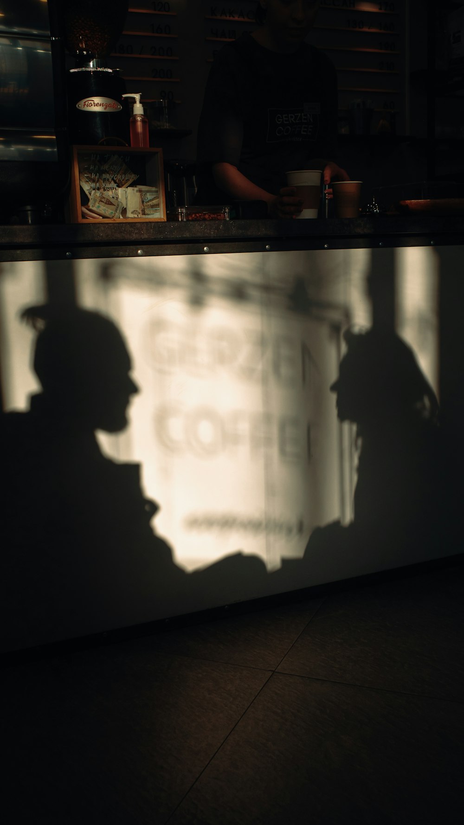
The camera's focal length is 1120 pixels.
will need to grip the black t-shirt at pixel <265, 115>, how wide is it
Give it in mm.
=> 464 mm
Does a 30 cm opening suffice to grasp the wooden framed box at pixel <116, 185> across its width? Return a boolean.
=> true
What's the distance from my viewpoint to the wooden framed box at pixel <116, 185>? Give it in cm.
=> 251.8 cm
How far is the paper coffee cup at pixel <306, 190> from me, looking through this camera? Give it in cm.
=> 262.9 cm
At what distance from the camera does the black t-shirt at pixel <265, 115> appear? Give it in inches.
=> 133.6 in
